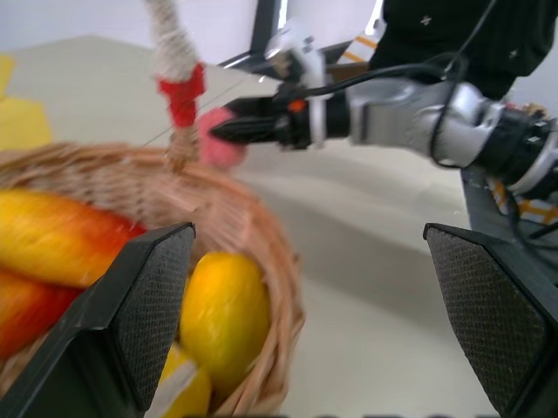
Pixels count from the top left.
Of the lemon at pixel 224,315 and the surface at 422,94, the one farther from the camera is the surface at 422,94.
Between the lemon at pixel 224,315 and the surface at 139,167, the distance is 4.6 inches.
Measured from the camera, the surface at 277,379 is 5.1 inches away.
From the camera's viewpoint, the farther of the surface at 280,190 and the surface at 73,145 is the surface at 280,190.
The z-distance from the camera to the surface at 394,140 is 12.5 inches.
Along the camera's viewing axis, the surface at 139,167 is 9.1 inches out.
From where the picture was taken, the surface at 91,339 is about 2.2 inches away.
